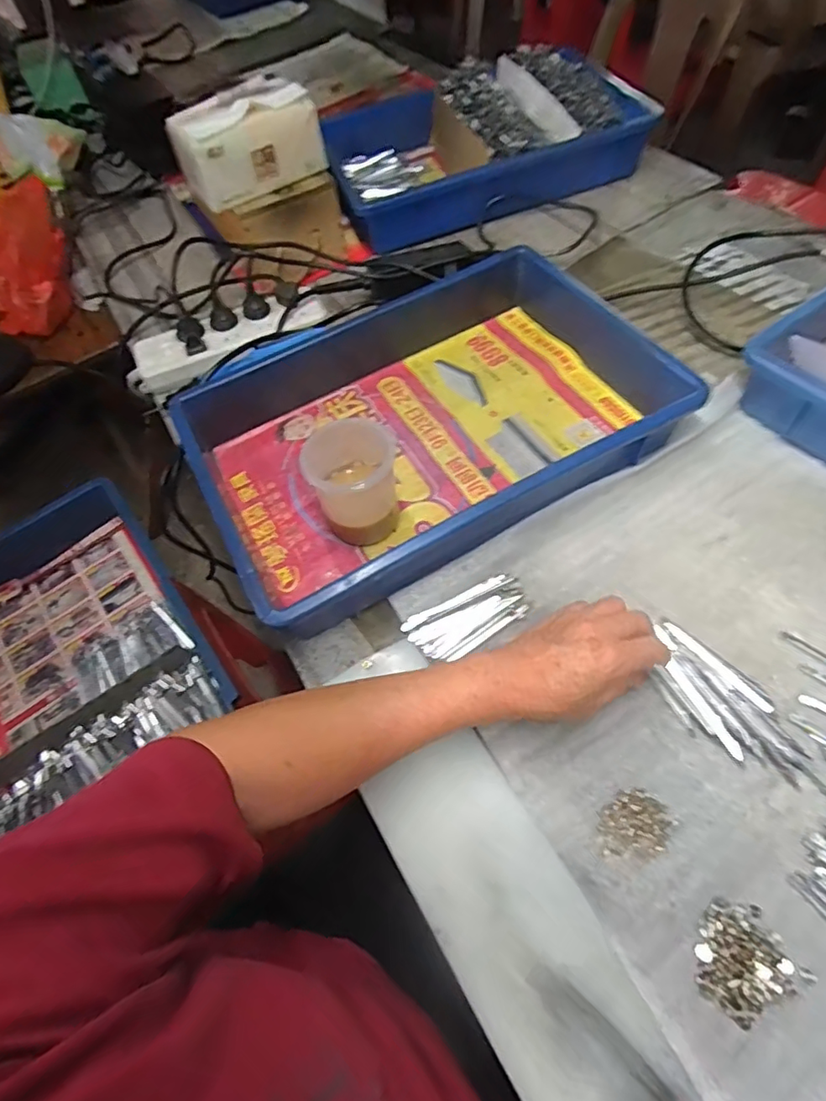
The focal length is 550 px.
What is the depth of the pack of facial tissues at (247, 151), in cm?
66.6
